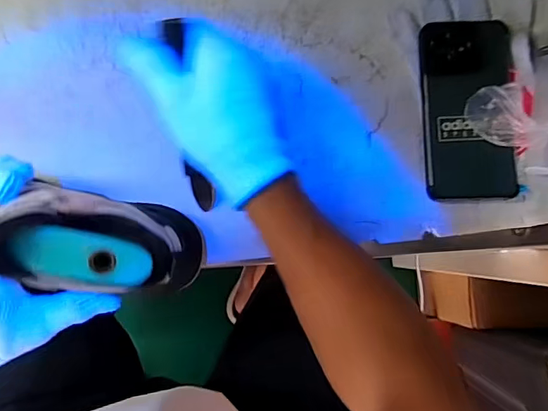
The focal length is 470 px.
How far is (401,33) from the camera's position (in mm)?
443

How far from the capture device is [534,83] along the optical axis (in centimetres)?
42.2

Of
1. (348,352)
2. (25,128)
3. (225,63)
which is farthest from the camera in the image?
(25,128)

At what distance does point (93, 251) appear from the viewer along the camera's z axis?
0.289 meters

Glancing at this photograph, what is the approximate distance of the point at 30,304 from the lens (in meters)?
0.348

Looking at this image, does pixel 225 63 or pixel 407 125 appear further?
pixel 407 125

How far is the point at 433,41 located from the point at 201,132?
24.8 cm

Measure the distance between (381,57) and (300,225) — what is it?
20.5 centimetres

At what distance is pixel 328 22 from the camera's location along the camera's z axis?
17.69 inches

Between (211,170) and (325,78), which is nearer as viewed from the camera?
(211,170)

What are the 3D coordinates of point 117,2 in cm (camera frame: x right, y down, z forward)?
(-15.1, -19.6, 43.9)

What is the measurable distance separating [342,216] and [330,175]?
0.041 metres

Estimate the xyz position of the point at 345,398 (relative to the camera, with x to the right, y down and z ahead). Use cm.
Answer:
(5.8, 15.7, 39.0)

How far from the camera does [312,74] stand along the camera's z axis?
1.471 ft

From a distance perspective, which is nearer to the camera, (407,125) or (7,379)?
(407,125)

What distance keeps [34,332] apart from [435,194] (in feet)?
1.169

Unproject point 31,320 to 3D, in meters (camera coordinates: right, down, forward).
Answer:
(-0.186, 0.088, 0.353)

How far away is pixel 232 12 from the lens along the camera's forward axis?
44.4 centimetres

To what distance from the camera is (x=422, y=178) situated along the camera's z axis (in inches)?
17.35

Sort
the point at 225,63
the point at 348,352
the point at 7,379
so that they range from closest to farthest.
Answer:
1. the point at 225,63
2. the point at 348,352
3. the point at 7,379

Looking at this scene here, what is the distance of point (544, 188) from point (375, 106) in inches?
6.55

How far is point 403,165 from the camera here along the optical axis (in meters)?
0.445

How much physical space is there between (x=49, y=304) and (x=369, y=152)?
306 millimetres
